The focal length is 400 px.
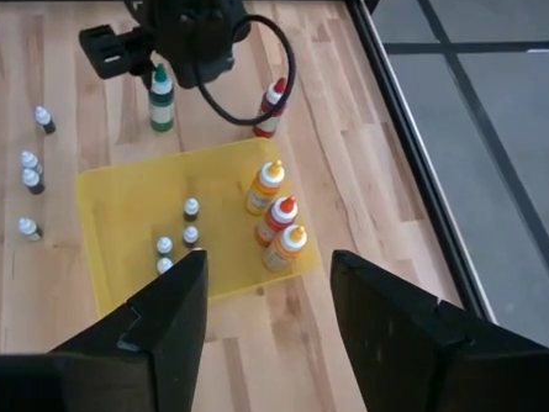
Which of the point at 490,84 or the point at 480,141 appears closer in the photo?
the point at 480,141

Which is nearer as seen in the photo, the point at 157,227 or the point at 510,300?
the point at 157,227

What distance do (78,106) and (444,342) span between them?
0.607 metres

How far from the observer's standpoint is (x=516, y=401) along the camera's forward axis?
0.052m

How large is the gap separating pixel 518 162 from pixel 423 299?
2.152 m

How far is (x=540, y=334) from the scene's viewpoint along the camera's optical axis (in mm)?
1588

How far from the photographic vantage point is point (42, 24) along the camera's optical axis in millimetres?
601

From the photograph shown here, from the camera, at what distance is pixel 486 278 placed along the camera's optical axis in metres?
1.633

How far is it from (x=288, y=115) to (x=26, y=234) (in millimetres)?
407

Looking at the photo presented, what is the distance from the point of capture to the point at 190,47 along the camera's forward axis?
343 mm

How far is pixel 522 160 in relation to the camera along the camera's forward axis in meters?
1.938

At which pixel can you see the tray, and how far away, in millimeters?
(131,218), 512 millimeters

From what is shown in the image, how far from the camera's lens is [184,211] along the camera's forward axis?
1.656 feet

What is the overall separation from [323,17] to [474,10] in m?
2.024

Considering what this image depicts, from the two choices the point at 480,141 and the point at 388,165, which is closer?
the point at 388,165

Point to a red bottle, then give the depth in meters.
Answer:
(272, 101), 0.536 meters

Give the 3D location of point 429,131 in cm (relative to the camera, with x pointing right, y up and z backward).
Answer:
(69.8, 33.9, -188.2)

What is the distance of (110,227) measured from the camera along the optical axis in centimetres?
50.1

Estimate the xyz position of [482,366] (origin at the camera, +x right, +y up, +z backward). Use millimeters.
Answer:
(28, -22, -57)
